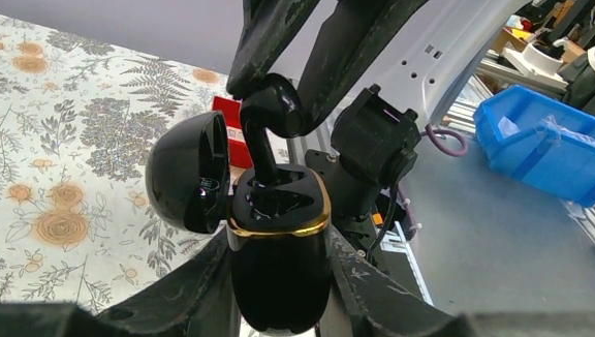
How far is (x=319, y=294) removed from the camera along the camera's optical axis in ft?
0.281

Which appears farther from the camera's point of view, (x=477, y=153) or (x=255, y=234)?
(x=477, y=153)

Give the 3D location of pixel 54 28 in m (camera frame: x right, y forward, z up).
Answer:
(-0.373, 0.671, 0.215)

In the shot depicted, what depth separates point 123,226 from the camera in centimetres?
41.3

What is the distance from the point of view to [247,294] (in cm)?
8.5

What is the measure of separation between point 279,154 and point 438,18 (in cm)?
25.8

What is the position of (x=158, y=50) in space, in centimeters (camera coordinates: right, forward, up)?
(-22.5, 71.6, 19.1)

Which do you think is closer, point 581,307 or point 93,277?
point 93,277

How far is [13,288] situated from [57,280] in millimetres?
30

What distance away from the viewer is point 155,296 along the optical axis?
8.0cm

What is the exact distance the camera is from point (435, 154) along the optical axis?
0.757 m

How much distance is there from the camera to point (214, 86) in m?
0.675

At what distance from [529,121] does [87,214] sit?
79.6cm

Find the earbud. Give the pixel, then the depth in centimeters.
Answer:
(270, 108), 11.1 centimeters

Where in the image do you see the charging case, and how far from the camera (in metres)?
[281, 266], 0.098 metres

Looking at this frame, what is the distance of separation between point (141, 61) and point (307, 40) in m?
0.283

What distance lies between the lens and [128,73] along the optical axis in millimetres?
618

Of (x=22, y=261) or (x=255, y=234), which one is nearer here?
(x=255, y=234)

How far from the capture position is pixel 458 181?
2.334 ft
